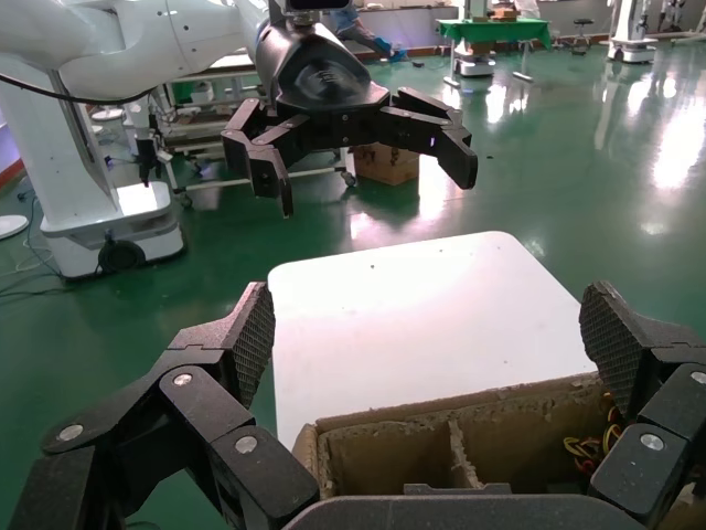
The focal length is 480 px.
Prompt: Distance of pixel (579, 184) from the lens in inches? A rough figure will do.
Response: 101 in

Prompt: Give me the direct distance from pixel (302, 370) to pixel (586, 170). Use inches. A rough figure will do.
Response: 101 in

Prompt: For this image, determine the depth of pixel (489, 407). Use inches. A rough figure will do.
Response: 14 in

